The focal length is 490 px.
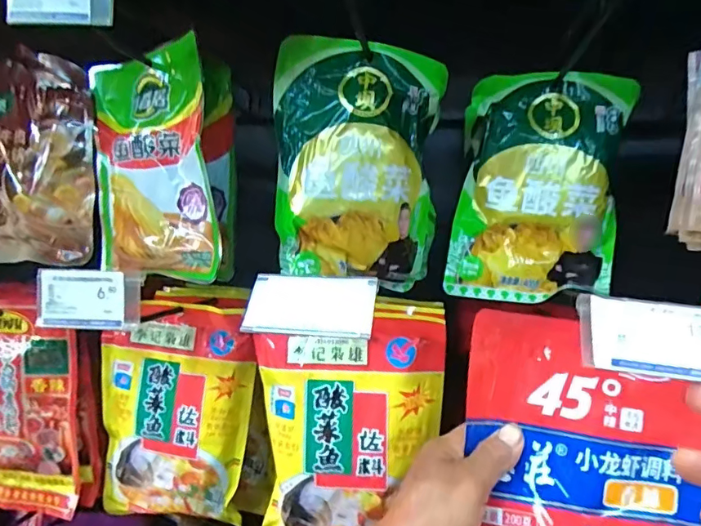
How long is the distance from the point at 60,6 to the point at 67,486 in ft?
1.44

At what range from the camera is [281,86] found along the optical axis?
1.346 feet

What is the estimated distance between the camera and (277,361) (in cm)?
42.2

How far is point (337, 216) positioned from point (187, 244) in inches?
5.16

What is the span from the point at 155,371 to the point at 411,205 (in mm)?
292

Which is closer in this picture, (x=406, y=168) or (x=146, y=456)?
(x=406, y=168)

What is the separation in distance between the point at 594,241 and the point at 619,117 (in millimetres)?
114

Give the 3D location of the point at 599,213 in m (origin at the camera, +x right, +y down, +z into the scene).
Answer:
(0.229, -0.046, 0.455)

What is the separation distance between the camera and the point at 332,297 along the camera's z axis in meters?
0.31

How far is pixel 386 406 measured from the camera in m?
0.40

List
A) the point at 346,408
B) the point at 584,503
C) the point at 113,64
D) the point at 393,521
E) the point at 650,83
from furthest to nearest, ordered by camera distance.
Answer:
the point at 650,83, the point at 113,64, the point at 346,408, the point at 584,503, the point at 393,521

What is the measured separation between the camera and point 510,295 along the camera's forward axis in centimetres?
47.6

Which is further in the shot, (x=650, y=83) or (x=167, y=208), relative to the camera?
(x=650, y=83)

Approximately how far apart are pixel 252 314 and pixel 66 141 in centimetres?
33.1

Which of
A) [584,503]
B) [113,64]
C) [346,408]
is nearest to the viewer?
[584,503]

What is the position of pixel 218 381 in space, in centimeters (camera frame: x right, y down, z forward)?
(-12.4, 11.1, 46.4)

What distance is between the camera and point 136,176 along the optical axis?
16.99 inches

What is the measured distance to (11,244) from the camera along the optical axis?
52.6 centimetres

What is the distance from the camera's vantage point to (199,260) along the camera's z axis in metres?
0.42

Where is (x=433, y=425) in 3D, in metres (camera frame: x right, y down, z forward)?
(0.069, 0.136, 0.410)

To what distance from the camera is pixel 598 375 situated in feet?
1.19

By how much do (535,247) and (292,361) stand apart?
254mm
